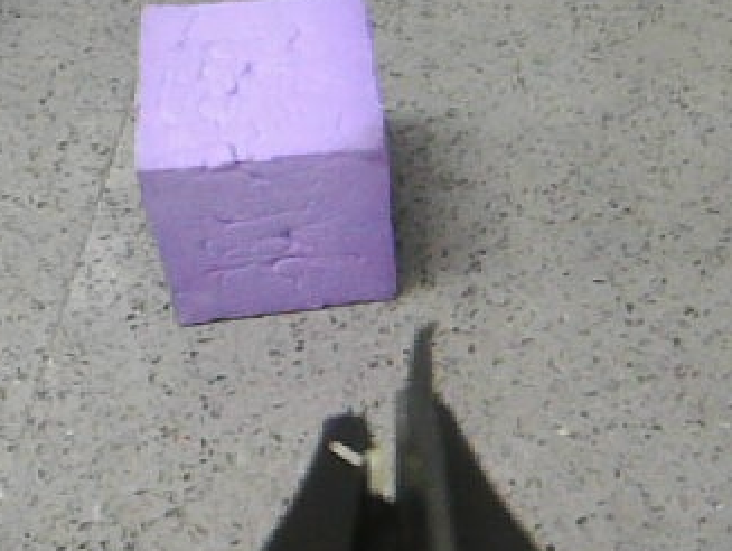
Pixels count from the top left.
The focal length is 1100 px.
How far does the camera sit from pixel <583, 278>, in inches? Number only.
11.7
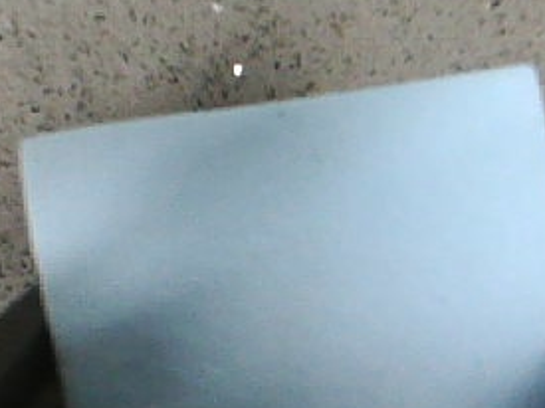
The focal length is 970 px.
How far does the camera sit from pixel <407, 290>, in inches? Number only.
4.1
